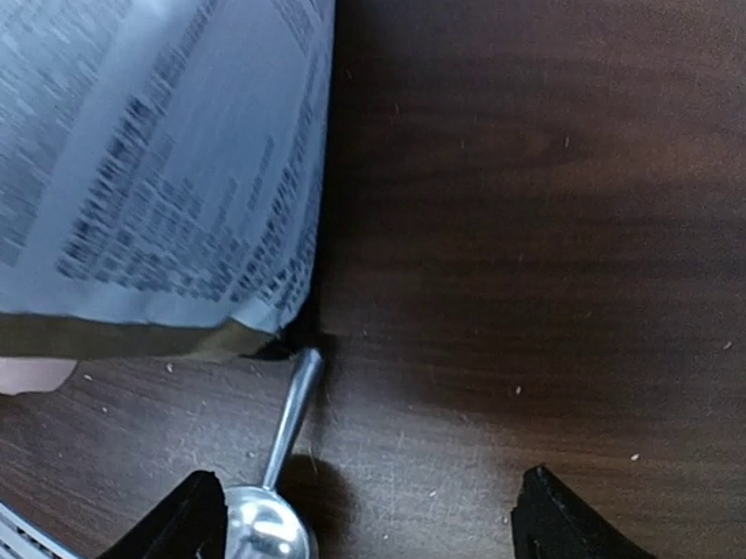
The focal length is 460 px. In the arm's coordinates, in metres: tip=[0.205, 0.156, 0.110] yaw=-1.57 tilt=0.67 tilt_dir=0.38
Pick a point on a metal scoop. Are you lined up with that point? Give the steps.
Metal scoop: at (270, 546)
Going straight down, the gripper lands at: (435, 422)
Error right in the image ≈ -0.073 m
Error up in the image ≈ -0.063 m
Image right, in the arm's axes = (cos(yaw), sin(yaw)) = (cos(-1.57), sin(-1.57)) = (0.001, -1.000)
Image up, in the arm's axes = (-sin(yaw), cos(yaw)) = (1.000, 0.001)
Move = error right × image right + error up × image up = -0.073 × (0.001, -1.000) + (-0.063) × (1.000, 0.001) = (-0.063, 0.073) m
Goal = tip + move = (0.205, 0.156) + (-0.063, 0.073) = (0.142, 0.229) m
Distance to move = √((-0.063)² + 0.073²) = 0.096 m
Lined up (within 0.02 m)? 0.096 ≥ 0.02, so no
